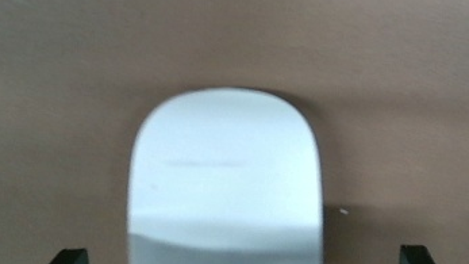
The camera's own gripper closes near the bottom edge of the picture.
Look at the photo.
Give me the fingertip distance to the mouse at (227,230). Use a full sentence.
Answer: The Euclidean distance from the gripper fingertips to the mouse at (227,230) is 1.2 centimetres.
